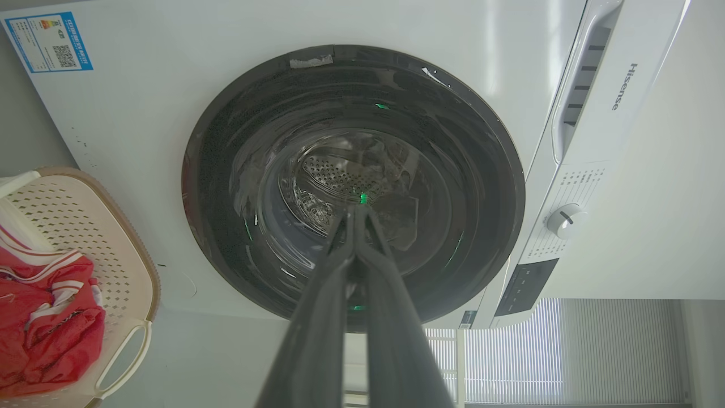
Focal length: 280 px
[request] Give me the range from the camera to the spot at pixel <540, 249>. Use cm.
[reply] Maybe 49.7 cm.
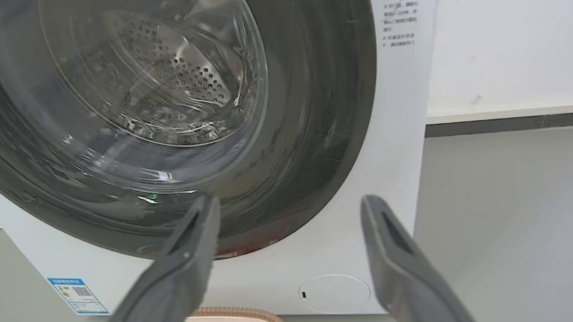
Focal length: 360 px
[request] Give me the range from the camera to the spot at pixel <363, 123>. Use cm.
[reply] Maybe 33.6 cm.
